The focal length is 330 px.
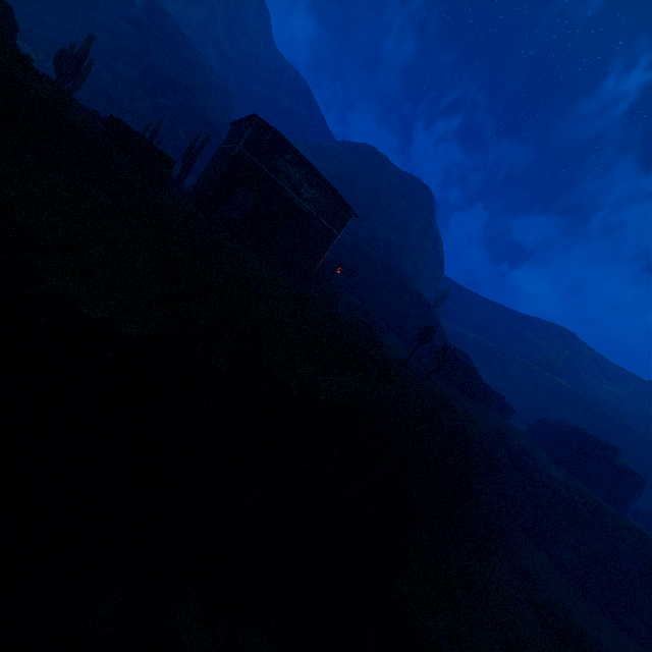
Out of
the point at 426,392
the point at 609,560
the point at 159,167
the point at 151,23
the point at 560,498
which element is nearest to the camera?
the point at 159,167

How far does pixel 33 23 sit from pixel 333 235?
149 feet

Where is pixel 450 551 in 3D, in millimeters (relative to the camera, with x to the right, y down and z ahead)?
(5443, 9842, 14219)

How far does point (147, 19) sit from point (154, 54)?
26.5ft

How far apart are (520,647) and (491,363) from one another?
61471mm

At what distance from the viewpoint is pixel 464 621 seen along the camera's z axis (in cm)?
1169

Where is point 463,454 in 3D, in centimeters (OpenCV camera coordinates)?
(771, 725, 1834)

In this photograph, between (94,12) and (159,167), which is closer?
(159,167)

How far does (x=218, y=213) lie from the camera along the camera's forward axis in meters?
20.0

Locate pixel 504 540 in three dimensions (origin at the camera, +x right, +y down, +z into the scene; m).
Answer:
(10.25, 12.29, 18.69)

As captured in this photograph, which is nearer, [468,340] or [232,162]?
[232,162]

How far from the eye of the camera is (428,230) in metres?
64.1

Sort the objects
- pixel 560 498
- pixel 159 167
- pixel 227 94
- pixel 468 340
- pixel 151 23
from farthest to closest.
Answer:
pixel 468 340, pixel 227 94, pixel 151 23, pixel 560 498, pixel 159 167

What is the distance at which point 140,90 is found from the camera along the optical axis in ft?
134

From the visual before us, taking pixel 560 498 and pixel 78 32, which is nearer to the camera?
pixel 560 498

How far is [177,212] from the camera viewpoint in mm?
15891

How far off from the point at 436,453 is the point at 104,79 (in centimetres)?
5299

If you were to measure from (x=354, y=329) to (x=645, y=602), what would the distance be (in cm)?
2648

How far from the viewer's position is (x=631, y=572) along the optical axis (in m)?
22.6

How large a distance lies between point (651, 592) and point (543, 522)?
22.6 feet

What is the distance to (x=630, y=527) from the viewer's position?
1027 inches

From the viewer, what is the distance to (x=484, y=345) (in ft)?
242

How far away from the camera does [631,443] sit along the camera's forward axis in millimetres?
49719
